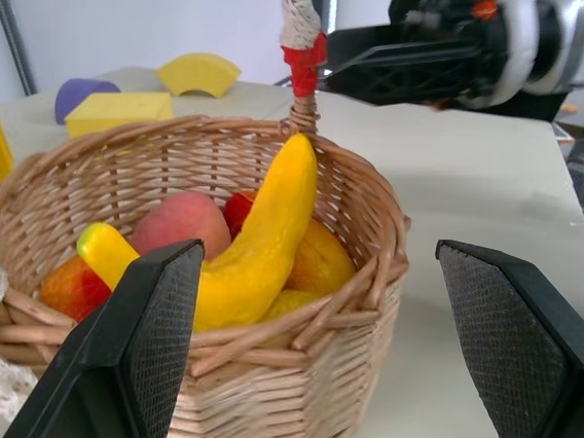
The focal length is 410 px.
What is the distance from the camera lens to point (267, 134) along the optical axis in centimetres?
26.6

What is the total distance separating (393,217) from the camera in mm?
184

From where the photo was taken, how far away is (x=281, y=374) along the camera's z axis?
128 millimetres

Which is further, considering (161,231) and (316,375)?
(161,231)

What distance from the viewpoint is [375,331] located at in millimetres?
154

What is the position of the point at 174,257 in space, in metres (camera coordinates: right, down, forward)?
(-0.025, 0.008, 0.085)

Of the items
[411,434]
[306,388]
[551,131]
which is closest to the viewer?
[306,388]

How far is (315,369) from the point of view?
0.134 metres

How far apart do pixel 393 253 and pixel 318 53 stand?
0.121 meters

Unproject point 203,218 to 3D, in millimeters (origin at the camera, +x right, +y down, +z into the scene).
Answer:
(-53, 0, 243)

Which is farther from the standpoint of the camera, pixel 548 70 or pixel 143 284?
pixel 548 70

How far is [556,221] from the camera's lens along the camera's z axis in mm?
382

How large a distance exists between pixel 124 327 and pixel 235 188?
229 mm

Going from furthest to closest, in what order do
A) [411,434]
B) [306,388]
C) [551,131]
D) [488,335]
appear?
1. [551,131]
2. [411,434]
3. [306,388]
4. [488,335]

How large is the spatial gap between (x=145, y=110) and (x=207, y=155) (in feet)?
0.774

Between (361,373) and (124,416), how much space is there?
122 millimetres

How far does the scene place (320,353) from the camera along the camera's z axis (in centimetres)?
13.0

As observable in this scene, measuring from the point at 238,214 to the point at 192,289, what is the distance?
0.530 ft

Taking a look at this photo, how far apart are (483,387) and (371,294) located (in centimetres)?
6.0

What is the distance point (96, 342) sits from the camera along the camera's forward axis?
6.1cm

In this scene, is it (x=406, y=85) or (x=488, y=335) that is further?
(x=406, y=85)

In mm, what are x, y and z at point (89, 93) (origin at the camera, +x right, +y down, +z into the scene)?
(-276, -172, 551)

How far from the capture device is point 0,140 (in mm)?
372
